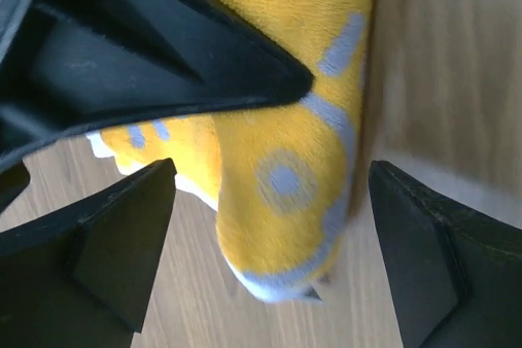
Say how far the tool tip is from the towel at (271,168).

Approx. 0.007 meters

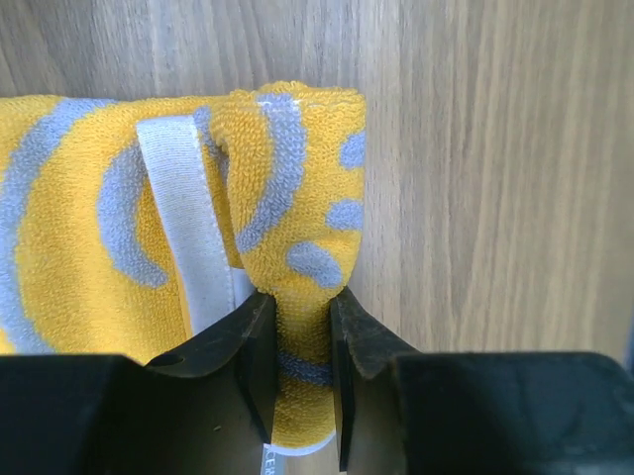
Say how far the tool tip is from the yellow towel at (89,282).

Approx. 0.074 meters

